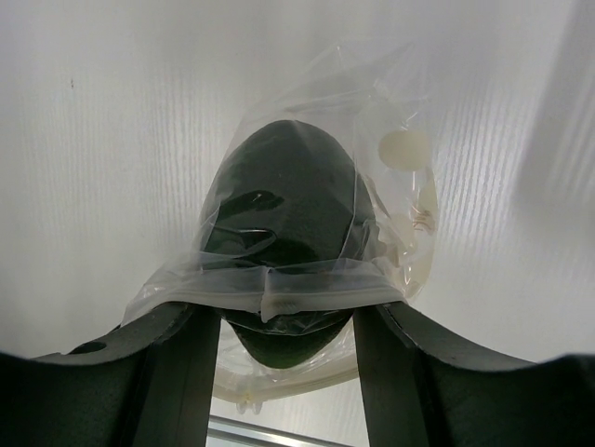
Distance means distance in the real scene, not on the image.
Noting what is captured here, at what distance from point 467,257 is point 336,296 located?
0.17 m

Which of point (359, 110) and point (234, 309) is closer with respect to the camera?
point (234, 309)

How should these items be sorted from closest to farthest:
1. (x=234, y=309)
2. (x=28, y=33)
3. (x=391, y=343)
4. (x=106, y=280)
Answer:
(x=391, y=343), (x=234, y=309), (x=28, y=33), (x=106, y=280)

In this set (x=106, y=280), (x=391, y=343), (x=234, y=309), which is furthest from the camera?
(x=106, y=280)

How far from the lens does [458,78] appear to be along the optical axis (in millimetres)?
211

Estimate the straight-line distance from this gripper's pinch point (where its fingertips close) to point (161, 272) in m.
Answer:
0.17

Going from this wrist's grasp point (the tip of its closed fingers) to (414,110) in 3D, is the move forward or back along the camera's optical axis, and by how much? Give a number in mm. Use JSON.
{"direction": "forward", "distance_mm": 71}

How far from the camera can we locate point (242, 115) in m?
0.24

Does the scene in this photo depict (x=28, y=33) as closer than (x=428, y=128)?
No

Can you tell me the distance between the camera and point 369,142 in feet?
0.75

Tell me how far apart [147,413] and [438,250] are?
8.60 inches

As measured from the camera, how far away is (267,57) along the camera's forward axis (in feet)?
0.74

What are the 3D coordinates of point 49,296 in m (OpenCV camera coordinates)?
(-0.217, 0.061, 0.316)

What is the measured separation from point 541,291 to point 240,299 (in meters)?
0.23

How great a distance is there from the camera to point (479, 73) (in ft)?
0.68

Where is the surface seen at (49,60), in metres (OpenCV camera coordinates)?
(-0.170, -0.114, 0.248)

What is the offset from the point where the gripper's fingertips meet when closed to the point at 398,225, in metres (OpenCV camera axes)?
(0.069, -0.021, 0.088)

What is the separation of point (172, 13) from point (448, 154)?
193mm

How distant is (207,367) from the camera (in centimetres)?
11.3

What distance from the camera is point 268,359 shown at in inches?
5.13

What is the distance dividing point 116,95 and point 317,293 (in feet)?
0.72

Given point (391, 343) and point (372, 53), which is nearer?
point (391, 343)

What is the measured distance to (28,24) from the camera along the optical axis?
0.795 ft

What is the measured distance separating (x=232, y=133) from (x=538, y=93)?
0.610ft

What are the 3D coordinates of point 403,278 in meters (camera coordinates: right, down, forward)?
(0.073, 0.036, 0.248)

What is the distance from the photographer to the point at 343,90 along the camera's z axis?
8.83 inches

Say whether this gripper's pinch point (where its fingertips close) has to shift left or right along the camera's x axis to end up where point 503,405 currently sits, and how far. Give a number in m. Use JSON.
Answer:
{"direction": "right", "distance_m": 0.031}
